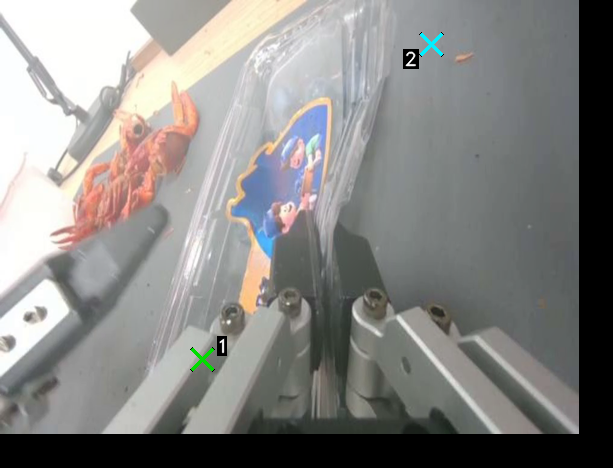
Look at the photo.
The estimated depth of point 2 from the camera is 15.8 cm.
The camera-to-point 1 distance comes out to 7.2 cm.
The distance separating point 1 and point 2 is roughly 16.4 cm.
